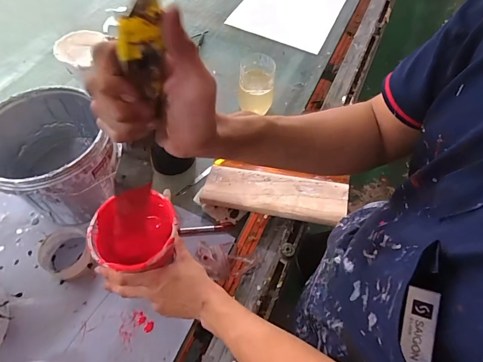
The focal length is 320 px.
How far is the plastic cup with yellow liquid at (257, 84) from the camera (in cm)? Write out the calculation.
Opposite edges: (259, 53), (253, 113)
Real size: about 14.7 cm
Apparent size = sqrt((259 - 253)^2 + (113 - 53)^2) = 60 px
Depth = focal length * real size / apparent size = 320 * 14.7 / 60 = 78.4 cm
